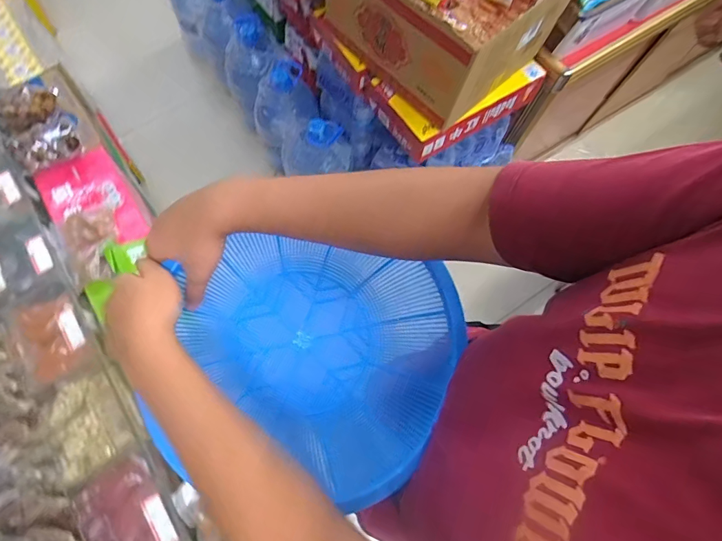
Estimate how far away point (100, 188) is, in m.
1.033
